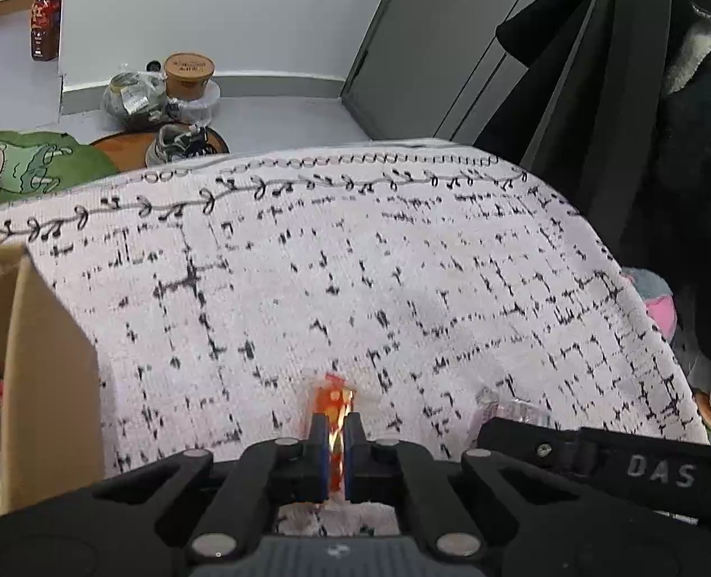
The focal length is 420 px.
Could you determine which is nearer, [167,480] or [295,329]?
[167,480]

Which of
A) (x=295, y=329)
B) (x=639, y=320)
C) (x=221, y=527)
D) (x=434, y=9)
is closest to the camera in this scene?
(x=221, y=527)

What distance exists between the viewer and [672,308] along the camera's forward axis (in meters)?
0.320

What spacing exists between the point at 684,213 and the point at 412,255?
0.279m

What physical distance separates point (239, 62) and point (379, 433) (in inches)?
49.01

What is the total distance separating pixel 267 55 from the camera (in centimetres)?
113.6

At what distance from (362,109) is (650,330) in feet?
4.069

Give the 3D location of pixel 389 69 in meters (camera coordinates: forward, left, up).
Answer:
(1.182, -0.113, 0.691)

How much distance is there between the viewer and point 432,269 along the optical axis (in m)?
0.279

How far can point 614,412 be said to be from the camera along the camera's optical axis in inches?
10.67

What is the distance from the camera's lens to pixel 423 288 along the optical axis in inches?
10.51

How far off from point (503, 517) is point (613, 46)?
451mm

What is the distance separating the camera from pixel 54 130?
0.855 metres

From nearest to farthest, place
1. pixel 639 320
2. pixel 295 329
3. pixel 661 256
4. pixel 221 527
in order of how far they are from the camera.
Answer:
pixel 221 527, pixel 295 329, pixel 639 320, pixel 661 256

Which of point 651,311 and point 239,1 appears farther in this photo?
point 239,1

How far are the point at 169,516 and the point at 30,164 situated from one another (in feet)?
3.564

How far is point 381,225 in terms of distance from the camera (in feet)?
0.931

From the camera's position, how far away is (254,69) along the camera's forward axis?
45.68 inches

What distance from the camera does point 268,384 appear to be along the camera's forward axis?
205mm

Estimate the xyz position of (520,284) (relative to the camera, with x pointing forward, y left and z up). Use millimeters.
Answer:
(314, -131, 5)

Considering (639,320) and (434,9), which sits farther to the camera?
(434,9)

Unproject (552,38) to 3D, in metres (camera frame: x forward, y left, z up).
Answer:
(0.474, -0.285, 0.367)

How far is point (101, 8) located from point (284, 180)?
101.6cm
